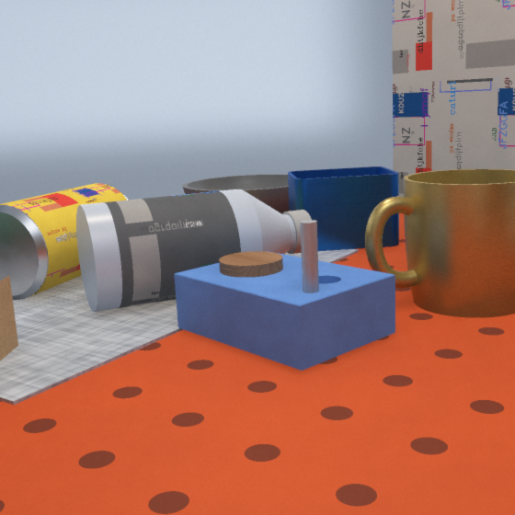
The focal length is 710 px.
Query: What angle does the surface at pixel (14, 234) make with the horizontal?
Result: 90 degrees
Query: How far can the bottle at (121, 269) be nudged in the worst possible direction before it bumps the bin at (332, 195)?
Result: 2.8 inches
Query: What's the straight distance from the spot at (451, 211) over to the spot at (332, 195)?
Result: 7.8 inches
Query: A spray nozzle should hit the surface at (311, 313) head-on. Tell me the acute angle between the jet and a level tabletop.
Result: 0 degrees
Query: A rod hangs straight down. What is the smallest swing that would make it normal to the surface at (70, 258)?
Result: 75 degrees
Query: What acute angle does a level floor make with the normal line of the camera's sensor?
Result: 13 degrees
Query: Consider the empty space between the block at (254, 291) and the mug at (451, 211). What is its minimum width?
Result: 0.8 inches
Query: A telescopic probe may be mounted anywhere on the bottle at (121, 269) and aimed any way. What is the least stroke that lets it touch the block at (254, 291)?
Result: 0.2 inches
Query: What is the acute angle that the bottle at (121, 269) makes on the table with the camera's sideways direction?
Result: 23 degrees
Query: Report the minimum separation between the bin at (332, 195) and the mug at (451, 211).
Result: 4.8 inches
